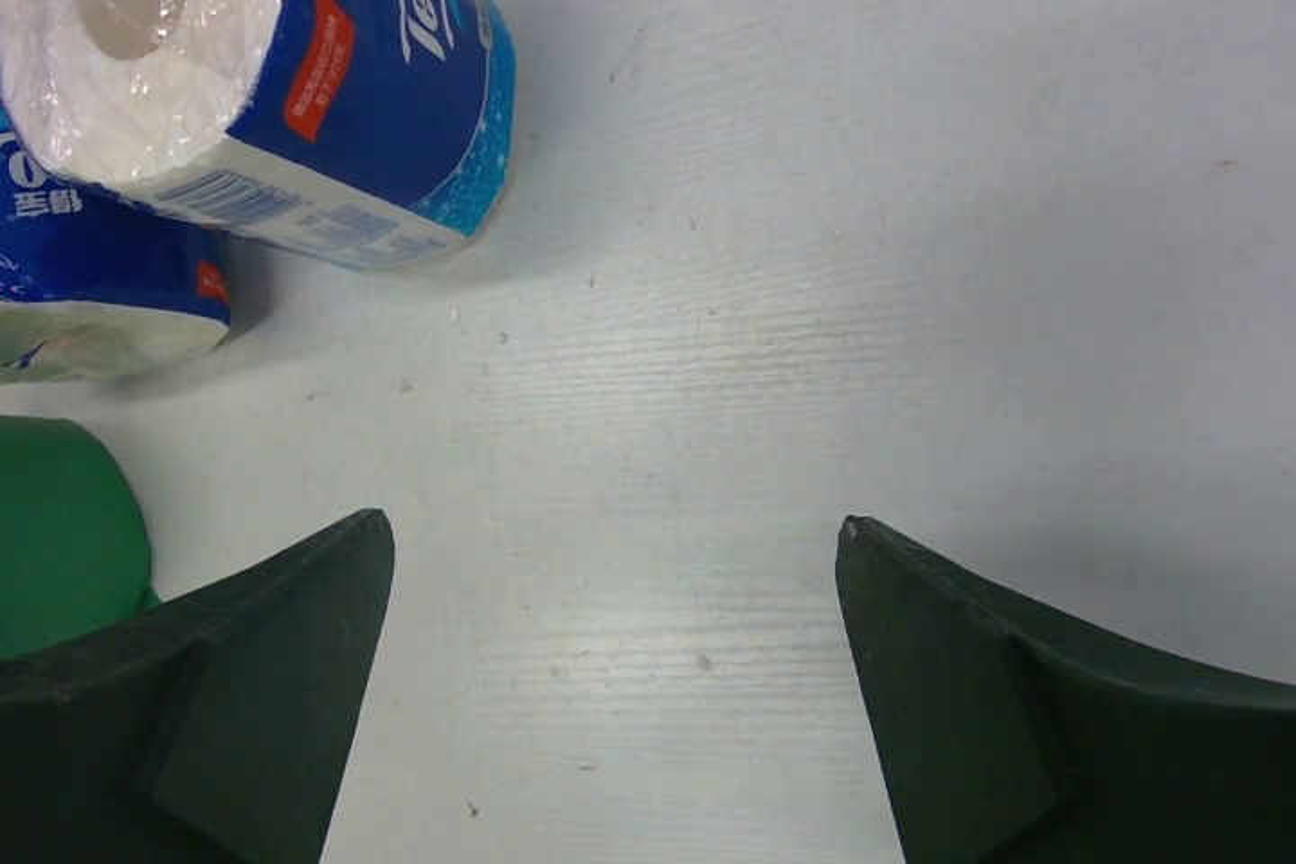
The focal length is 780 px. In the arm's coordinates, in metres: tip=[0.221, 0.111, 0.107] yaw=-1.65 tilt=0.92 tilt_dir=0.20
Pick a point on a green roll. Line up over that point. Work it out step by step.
Green roll: pixel (11, 549)
Going straight down, the gripper lands at: (732, 486)
Offset right in the image ≈ -0.253 m
Offset up in the image ≈ -0.026 m
Image right, in the arm's axes = (cos(yaw), sin(yaw)) = (cos(-1.65), sin(-1.65)) = (-0.079, -0.997)
Image up, in the arm's axes = (-sin(yaw), cos(yaw)) = (0.997, -0.079)
Move = offset right × image right + offset up × image up = -0.253 × (-0.079, -0.997) + (-0.026) × (0.997, -0.079) = (-0.006, 0.254) m
New position = tip + move = (0.221, 0.111) + (-0.006, 0.254) = (0.215, 0.365) m
Distance to move = √((-0.006)² + 0.254²) = 0.254 m
Already lined up (within 0.02 m)? 0.254 ≥ 0.02, so no
